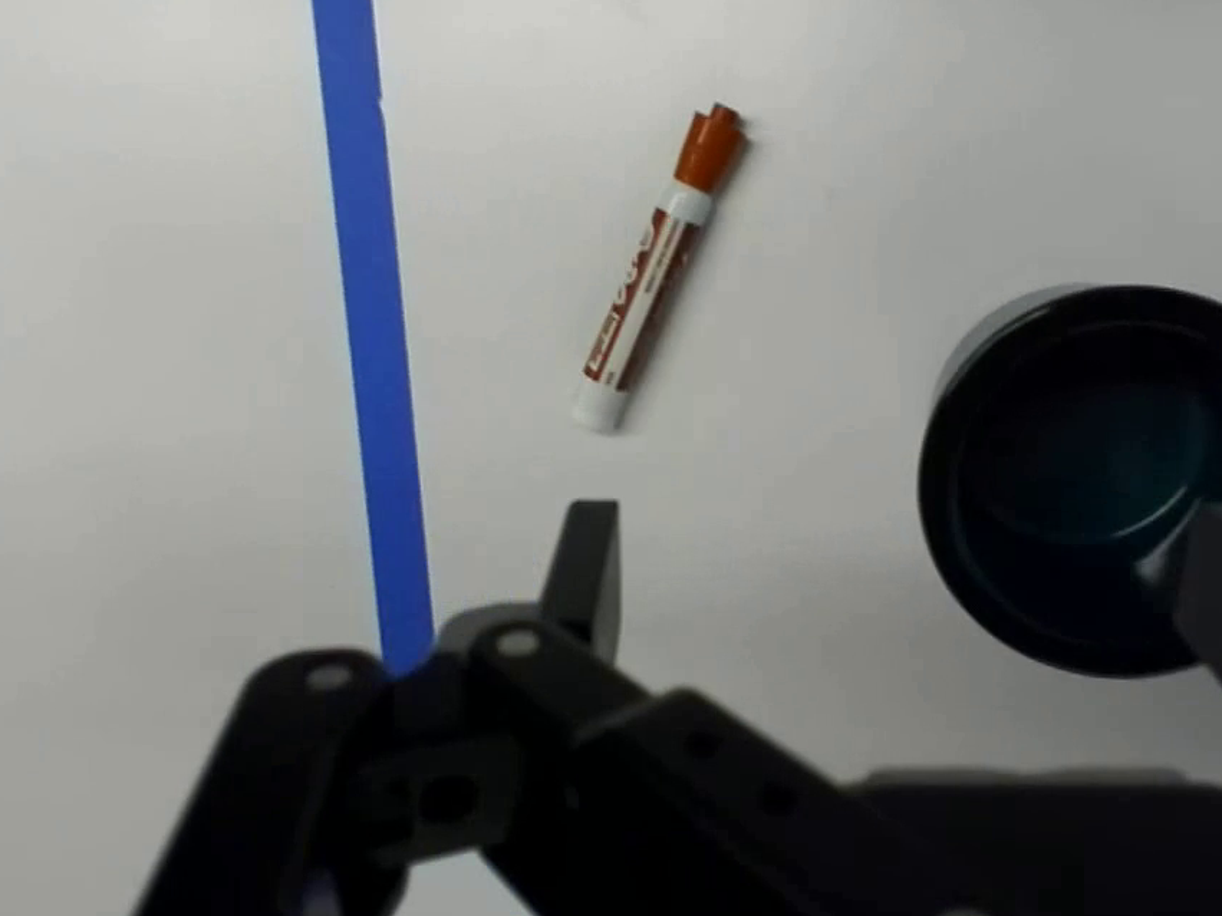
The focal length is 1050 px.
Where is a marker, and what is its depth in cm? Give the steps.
Location: (710, 150)
Endpoints: (586, 427), (728, 108)
Apparent span = √((728 − 586)² + (427 − 108)²) = 349 px
Actual span ≈ 12.3 cm
Depth = focal length × actual span ÷ apparent span = 1050 × 12.3 ÷ 349 = 37.0 cm
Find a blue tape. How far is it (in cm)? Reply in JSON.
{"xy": [389, 513], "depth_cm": 41.2}
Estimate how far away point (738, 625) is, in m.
0.39
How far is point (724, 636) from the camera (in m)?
0.40
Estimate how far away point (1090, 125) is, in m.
0.34
